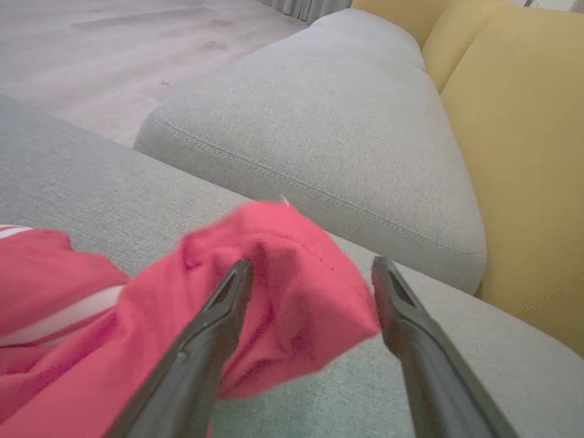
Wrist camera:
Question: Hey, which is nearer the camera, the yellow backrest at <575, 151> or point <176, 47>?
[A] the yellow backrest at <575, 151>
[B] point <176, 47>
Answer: A

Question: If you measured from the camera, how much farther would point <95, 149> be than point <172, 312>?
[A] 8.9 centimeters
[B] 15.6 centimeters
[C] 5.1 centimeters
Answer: B

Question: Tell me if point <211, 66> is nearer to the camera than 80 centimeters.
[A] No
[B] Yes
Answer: A

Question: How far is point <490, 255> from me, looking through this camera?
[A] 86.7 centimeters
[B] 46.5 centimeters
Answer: B

